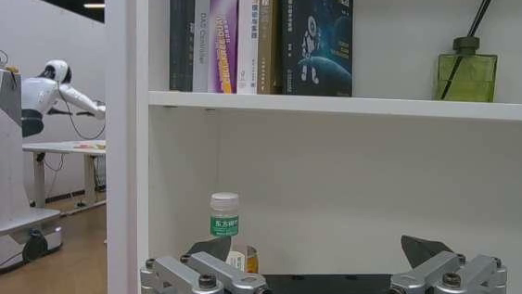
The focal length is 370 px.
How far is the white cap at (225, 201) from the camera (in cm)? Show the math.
True size ~ 3.9 cm
Edges: (210, 201), (238, 201)
Size in the image = 238 - 210 = 28 px
Distance from the camera = focal length * true size / size in the image = 370 * 3.9 / 28 = 51.5 cm
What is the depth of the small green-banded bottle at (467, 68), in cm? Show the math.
True size ~ 8.7 cm
Edges: (438, 66), (495, 71)
Size in the image = sqrt((495 - 438)**2 + (71 - 66)**2) = 57 px
Distance from the camera = focal length * true size / size in the image = 370 * 8.7 / 57 = 56.5 cm
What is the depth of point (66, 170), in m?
4.228
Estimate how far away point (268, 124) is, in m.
0.703
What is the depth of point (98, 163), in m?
4.658
